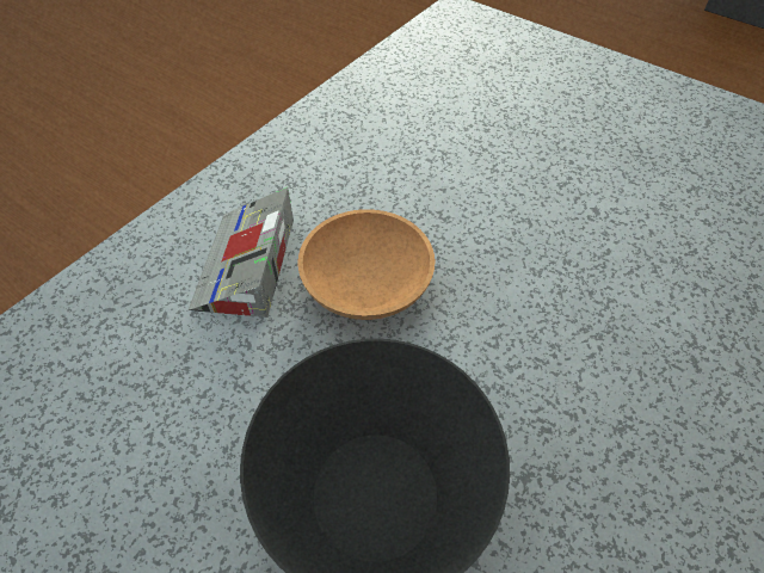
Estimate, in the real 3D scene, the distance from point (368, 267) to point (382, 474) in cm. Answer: approximately 20.0 centimetres
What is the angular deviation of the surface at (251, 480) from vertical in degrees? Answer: approximately 9 degrees
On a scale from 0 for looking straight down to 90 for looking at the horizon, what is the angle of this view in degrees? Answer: approximately 37 degrees
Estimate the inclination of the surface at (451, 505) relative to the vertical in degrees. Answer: approximately 34 degrees
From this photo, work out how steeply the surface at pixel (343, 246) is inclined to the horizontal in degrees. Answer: approximately 40 degrees
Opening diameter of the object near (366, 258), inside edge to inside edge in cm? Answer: approximately 11.6 centimetres
